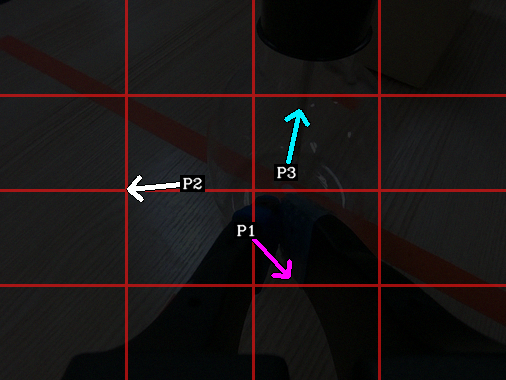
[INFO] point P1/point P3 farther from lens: Point P1.
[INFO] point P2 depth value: 0.208m.
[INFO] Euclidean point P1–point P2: 0.119m.
